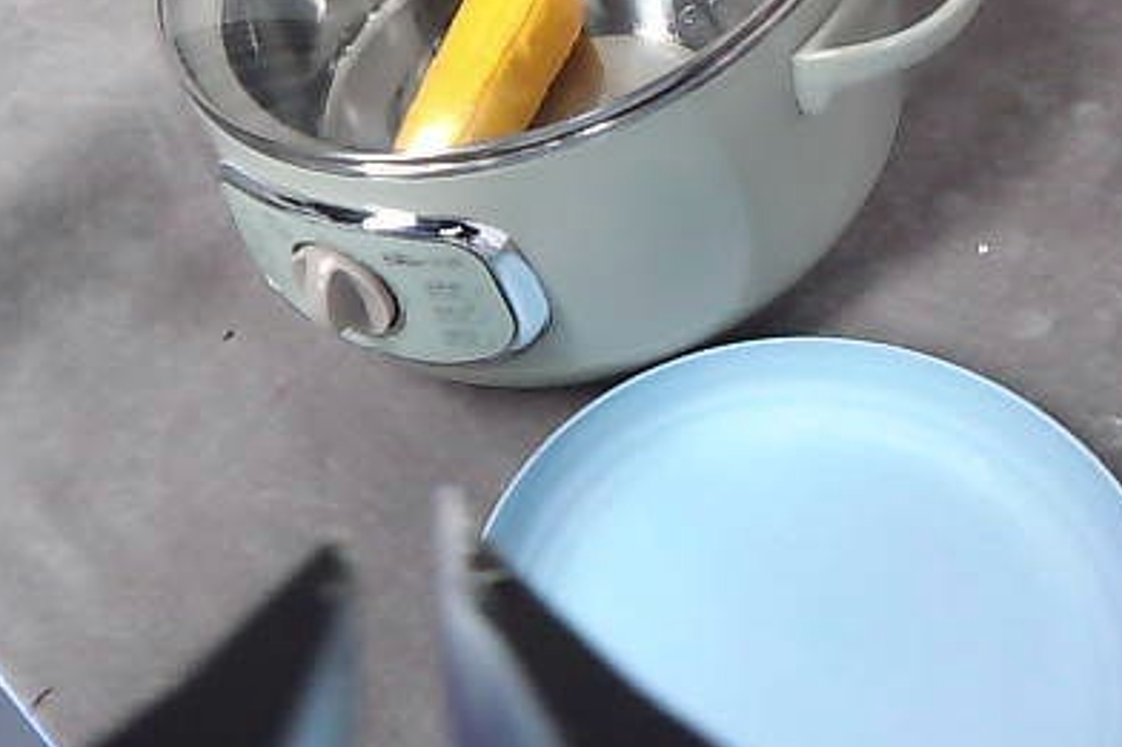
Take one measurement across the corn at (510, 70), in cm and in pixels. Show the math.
Actual span ≈ 4.4 cm
Edges: (445, 37), (550, 90)
Apparent span = √((550 − 445)² + (90 − 37)²) = 118 px
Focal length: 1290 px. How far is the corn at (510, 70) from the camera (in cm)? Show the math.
Depth = focal length × actual span / apparent span = 1290 × 4.4 / 118 = 48.1 cm
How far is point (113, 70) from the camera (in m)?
0.672
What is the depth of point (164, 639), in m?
0.464
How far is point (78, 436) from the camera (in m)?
0.533
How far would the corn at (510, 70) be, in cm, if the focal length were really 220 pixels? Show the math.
Depth = focal length × actual span / apparent span = 220 × 4.4 / 118 = 8.2 cm
